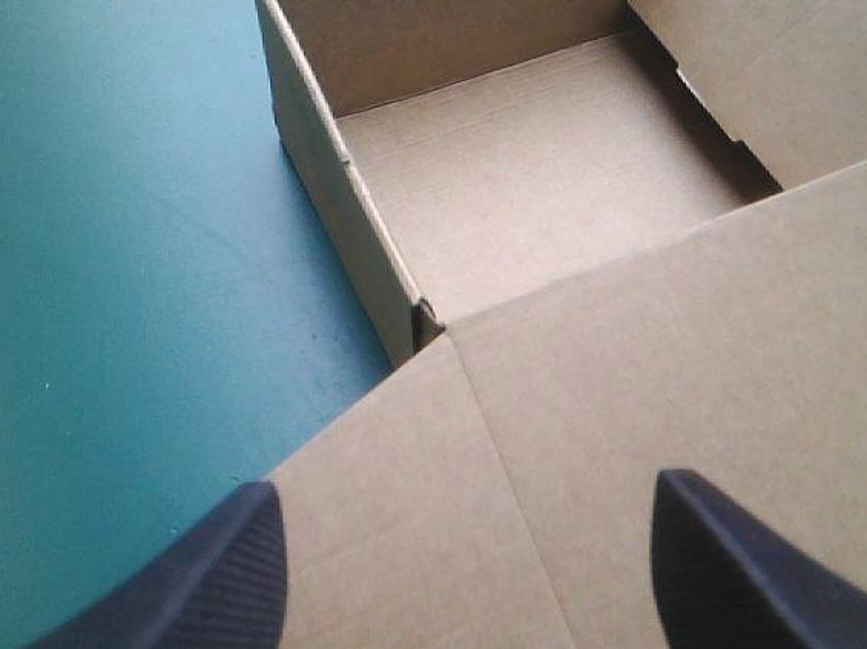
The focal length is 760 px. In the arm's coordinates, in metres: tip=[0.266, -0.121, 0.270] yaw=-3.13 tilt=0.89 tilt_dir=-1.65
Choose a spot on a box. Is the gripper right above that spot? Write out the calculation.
Box: at (488, 149)
Going straight down, the gripper lands at: (423, 648)
Gap right in the picture ≈ 0.037 m
Gap up in the picture ≈ 0.262 m
Picture right, in the arm's axes = (cos(yaw), sin(yaw)) = (cos(-3.13), sin(-3.13)) = (-1.000, -0.012)
Picture up, in the arm's axes = (-sin(yaw), cos(yaw)) = (0.012, -1.000)
Move = gap right * picture right + gap up * picture up = 0.037 * (-1.000, -0.012) + 0.262 * (0.012, -1.000) = (-0.034, -0.262) m
Target = tip + move = (0.266, -0.121) + (-0.034, -0.262) = (0.232, -0.383) m
Length of the move = sqrt((-0.034)^2 + (-0.262)^2) = 0.264 m
Lined up (within 0.02 m)? 0.264 >= 0.02, so no
